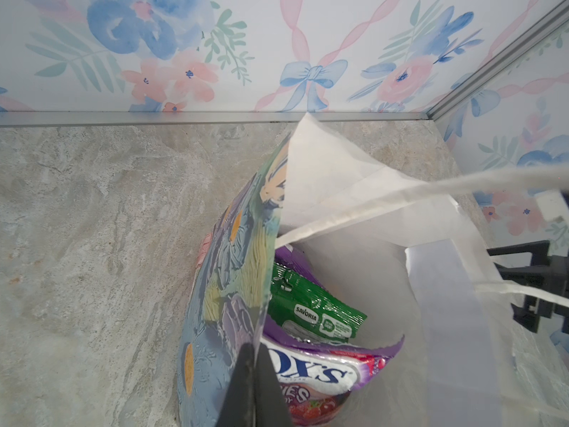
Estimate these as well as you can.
Input: Between the surface at 378,139 and the surface at 523,119, how far is it?
A. 27.2 in
B. 53.1 in
C. 14.0 in
Output: C. 14.0 in
Input: How far off is the surface at 523,119 from whoever took this picture?
A. 25.9 in
B. 47.4 in
Output: A. 25.9 in
Input: Depth estimate for the surface at 499,203, please.
A. 54.0 in
B. 28.4 in
C. 102.7 in
Output: B. 28.4 in
Input: Which has more distance from the camera: the surface at 50,31 or the surface at 456,107?
A. the surface at 50,31
B. the surface at 456,107
Output: B. the surface at 456,107
Input: Tell me: the surface at 322,362 or the surface at 256,180, which is nearer the camera?
A. the surface at 256,180
B. the surface at 322,362
Output: A. the surface at 256,180
